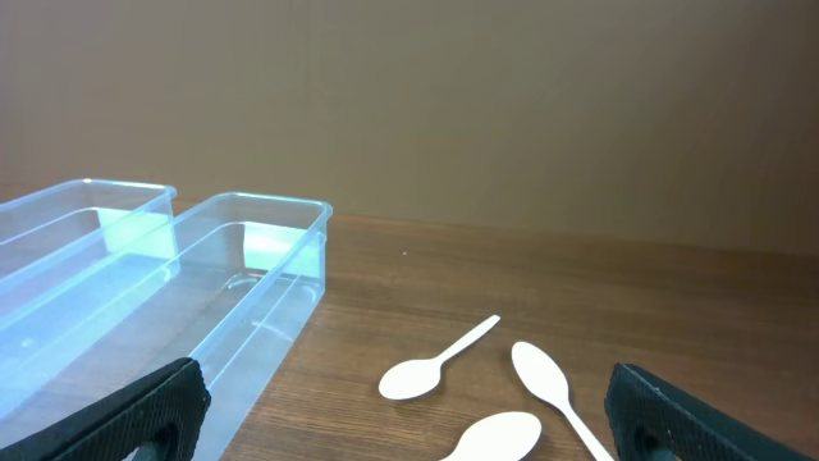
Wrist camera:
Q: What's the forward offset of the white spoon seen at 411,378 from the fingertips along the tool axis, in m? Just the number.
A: 0.186
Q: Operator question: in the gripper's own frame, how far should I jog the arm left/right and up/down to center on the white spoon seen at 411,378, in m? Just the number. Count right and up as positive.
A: (0.003, -0.180)
